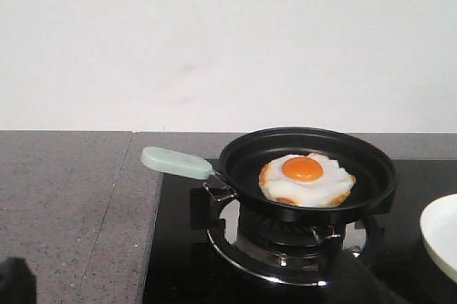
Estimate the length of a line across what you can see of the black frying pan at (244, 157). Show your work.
True span ≈ 22.1 cm
Edges: (143, 151), (394, 189)
Apparent span = √((394 − 143)² + (189 − 151)²) = 254 px
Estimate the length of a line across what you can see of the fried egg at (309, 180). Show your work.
True span ≈ 9.2 cm
Edges: (259, 180), (355, 180)
Apparent span = 355 − 259 = 96 px
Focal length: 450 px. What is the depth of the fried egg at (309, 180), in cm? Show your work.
Depth = focal length × true span / apparent span = 450 × 9.2 / 96 = 43.1 cm
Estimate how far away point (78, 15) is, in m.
0.624
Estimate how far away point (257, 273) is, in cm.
41.4
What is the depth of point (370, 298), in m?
0.090
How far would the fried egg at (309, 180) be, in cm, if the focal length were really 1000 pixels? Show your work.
Depth = focal length × true span / apparent span = 1000 × 9.2 / 96 = 95.8 cm
